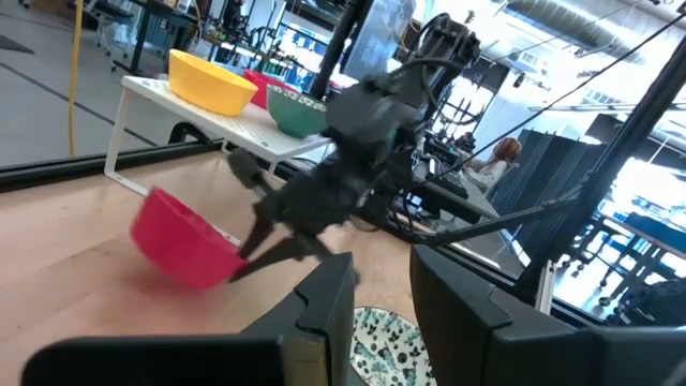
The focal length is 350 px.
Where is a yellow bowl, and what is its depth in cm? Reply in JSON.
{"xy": [204, 84], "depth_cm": 42.4}
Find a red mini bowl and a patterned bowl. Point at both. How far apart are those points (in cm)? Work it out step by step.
Red mini bowl: at (182, 245), depth ≈ 29.0 cm
Patterned bowl: at (389, 357), depth ≈ 35.4 cm
Difference across the image ≈ 22.0 cm
Depth difference = 35.4 - 29.0 = 6.4 cm
Total distance = √(difference across the image² + depth difference²) = √(22.0² + 6.4²) = 22.9 cm
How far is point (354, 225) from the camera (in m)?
0.70
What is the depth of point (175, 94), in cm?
44.1
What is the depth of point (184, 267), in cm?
29.5
